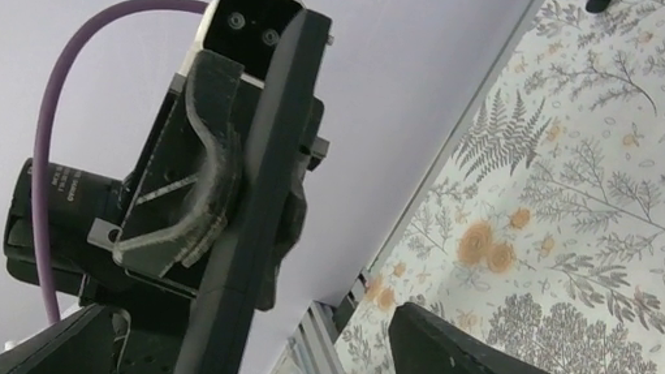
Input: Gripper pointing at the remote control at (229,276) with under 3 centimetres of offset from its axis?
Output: Yes.
